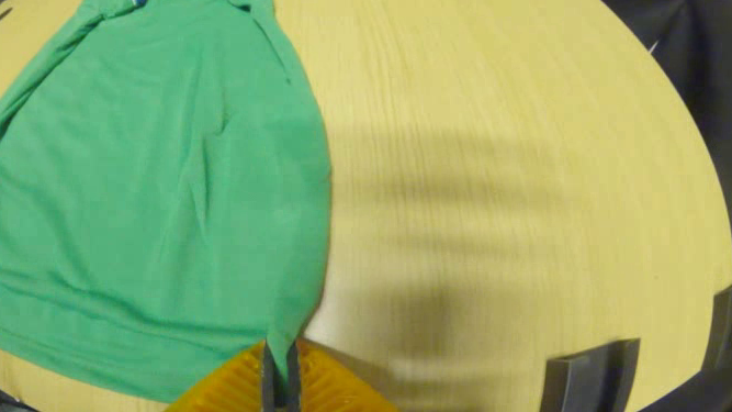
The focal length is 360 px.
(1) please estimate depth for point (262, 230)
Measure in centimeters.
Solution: 16.4 centimeters
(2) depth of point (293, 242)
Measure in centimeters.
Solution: 16.3 centimeters
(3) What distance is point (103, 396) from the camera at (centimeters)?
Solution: 12.1 centimeters
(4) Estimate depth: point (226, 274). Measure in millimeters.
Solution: 154 millimeters
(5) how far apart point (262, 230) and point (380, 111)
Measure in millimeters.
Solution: 102 millimeters
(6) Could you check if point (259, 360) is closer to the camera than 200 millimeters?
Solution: Yes
